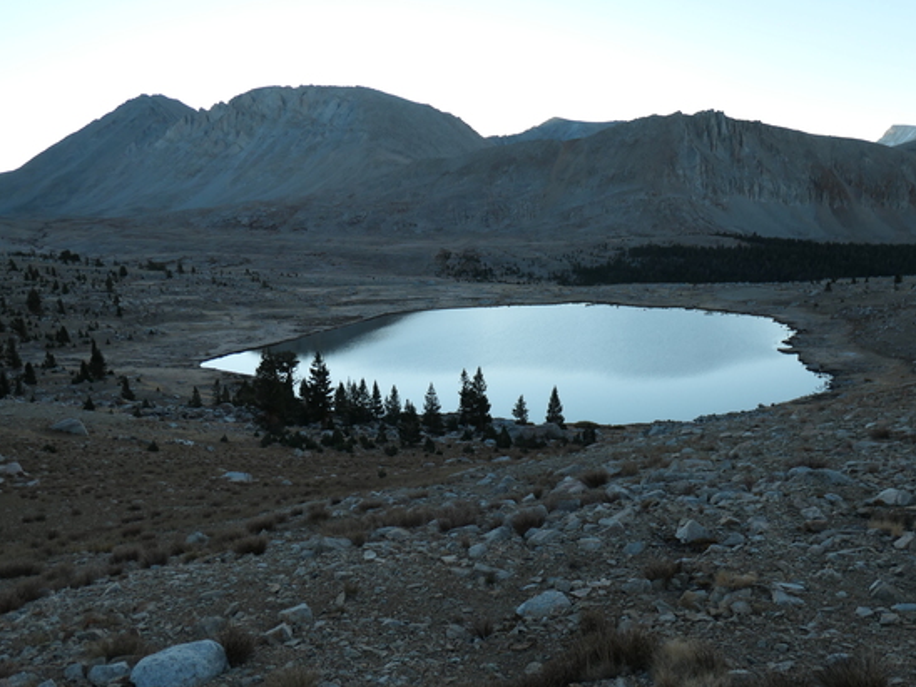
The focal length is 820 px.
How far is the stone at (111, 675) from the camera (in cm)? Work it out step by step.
Edge pixels: (87, 677), (129, 671)
True size ≈ 25.1 cm
Apparent size = √((129 − 87)² + (677 − 671)²) = 42 px
Distance = focal length × true size / apparent size = 820 × 25.1 / 42 = 490.0 cm
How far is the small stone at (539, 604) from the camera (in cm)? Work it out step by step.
Edge pixels: (515, 613), (567, 596)
True size ≈ 38.0 cm
Apparent size = √((567 − 515)² + (613 − 596)²) = 55 px
Distance = focal length × true size / apparent size = 820 × 38.0 / 55 = 566.5 cm
